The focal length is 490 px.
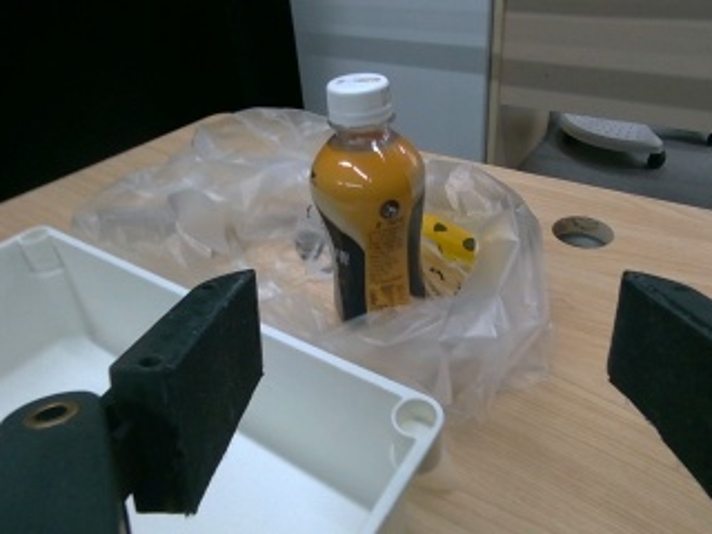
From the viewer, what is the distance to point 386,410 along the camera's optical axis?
192mm

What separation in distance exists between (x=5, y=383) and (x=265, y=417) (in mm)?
192

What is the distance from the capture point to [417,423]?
0.178 meters

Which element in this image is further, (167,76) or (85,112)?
(167,76)

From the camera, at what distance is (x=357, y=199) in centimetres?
23.2

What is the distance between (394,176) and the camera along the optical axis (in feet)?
0.755

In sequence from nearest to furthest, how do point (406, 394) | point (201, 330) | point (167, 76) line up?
point (201, 330)
point (406, 394)
point (167, 76)

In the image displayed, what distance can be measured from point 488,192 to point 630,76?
3.921ft

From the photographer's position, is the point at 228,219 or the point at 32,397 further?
the point at 228,219

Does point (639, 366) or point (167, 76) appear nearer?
point (639, 366)

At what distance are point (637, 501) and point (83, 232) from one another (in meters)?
0.340

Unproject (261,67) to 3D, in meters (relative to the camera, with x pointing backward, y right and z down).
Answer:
(-1.516, -0.289, -0.615)

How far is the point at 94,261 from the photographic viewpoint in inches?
11.52

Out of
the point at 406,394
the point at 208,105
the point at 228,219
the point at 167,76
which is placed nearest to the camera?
the point at 406,394

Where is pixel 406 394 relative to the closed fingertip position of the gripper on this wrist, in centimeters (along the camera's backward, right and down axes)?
(-7.3, 0.2, 4.3)

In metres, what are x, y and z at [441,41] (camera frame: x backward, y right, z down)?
(-1.406, 0.254, -0.666)

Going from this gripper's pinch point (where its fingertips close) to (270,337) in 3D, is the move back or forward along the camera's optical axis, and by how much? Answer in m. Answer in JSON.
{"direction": "forward", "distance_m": 0.108}

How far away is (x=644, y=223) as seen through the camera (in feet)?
1.306

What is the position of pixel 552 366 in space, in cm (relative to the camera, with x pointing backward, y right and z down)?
(-28.8, 12.1, 6.1)

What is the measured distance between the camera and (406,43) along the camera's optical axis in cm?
147.3

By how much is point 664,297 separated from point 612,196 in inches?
16.16

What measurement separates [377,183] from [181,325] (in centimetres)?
16.3

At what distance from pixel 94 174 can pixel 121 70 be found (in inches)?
38.22

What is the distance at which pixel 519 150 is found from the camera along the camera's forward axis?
171.5 centimetres

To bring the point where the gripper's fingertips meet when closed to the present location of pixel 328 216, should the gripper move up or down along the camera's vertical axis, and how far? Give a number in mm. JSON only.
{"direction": "up", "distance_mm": 32}

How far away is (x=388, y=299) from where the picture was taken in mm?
271

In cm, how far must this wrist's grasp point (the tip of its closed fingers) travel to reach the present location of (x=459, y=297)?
13.4
